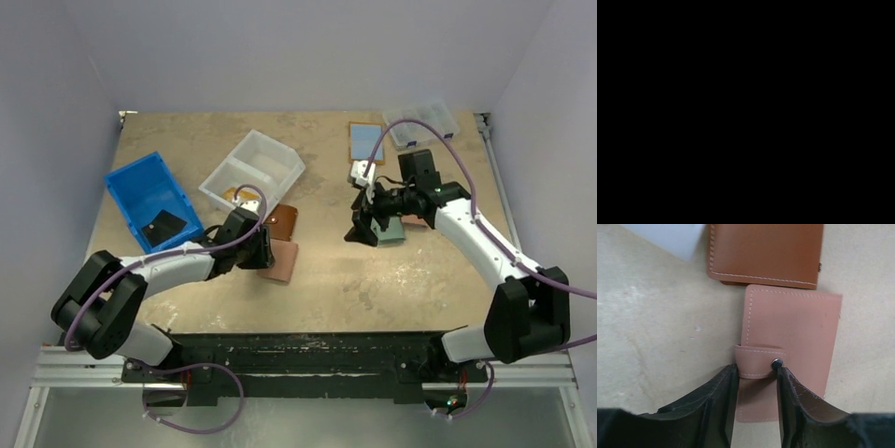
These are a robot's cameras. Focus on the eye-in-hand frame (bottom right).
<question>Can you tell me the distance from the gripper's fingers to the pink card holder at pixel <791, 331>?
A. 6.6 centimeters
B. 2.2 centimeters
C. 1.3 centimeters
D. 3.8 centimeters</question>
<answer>D.</answer>
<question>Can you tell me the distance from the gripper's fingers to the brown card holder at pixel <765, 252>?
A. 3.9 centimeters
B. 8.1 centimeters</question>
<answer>B.</answer>
